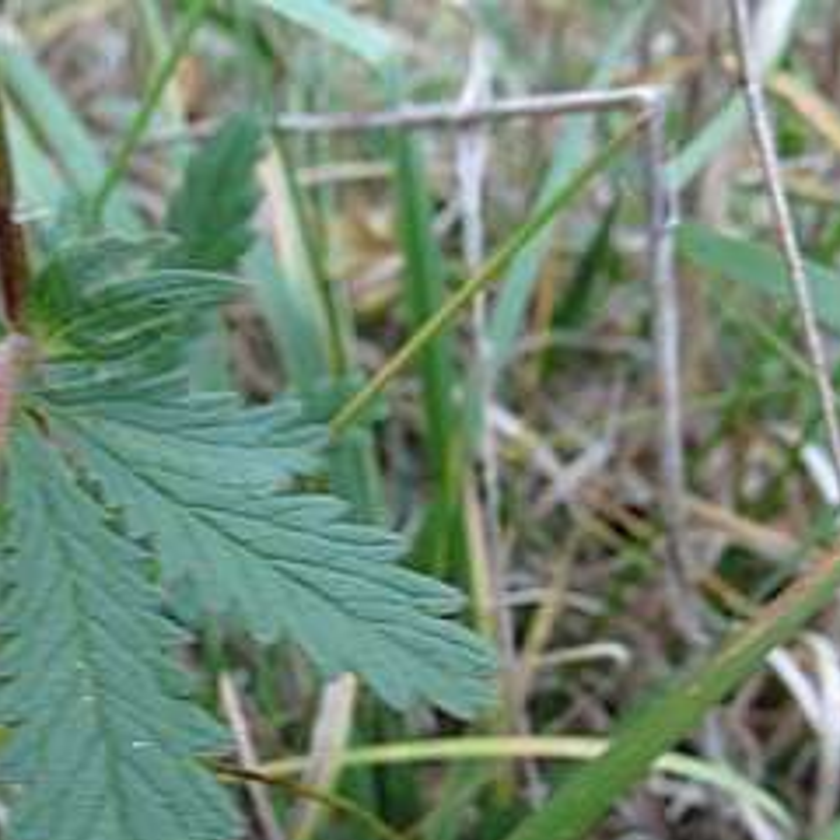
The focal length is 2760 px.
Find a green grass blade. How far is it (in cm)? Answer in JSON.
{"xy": [477, 281], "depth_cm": 24.1}
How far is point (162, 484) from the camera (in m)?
0.199
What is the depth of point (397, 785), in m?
0.276
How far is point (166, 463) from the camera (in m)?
0.200
